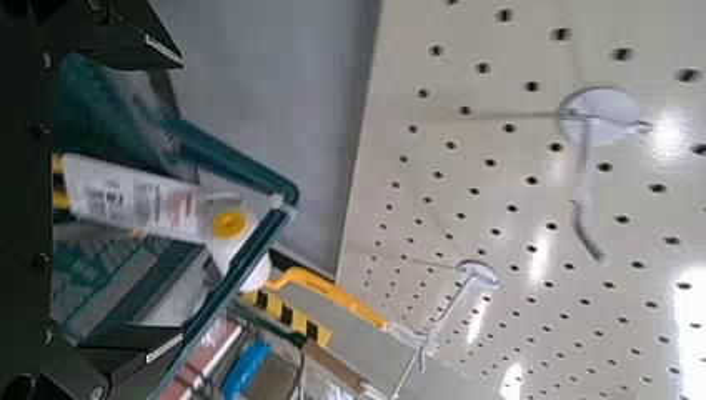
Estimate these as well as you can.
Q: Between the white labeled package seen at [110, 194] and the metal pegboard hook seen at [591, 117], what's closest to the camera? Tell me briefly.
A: The metal pegboard hook, I think.
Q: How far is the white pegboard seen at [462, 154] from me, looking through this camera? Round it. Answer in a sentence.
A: It's about 10 inches away.
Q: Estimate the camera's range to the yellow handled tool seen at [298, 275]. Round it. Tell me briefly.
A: Estimated at 12 inches.
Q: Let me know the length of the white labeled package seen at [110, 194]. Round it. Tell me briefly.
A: Estimated 4 inches.
